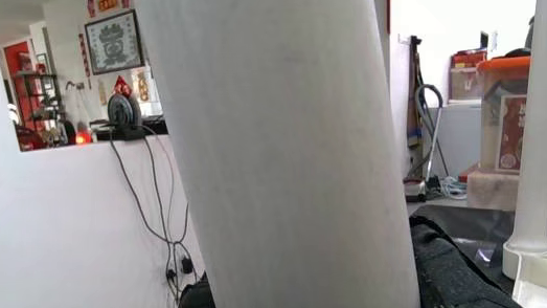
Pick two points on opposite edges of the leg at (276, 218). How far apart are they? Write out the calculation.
True size ≈ 3.2 cm
Edge pixels: (197, 232), (404, 198)
Size in pixels = √((404 − 197)² + (232 − 198)²) = 210 px
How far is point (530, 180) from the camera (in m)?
0.491
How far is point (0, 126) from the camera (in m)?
1.180
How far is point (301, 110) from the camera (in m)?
0.054
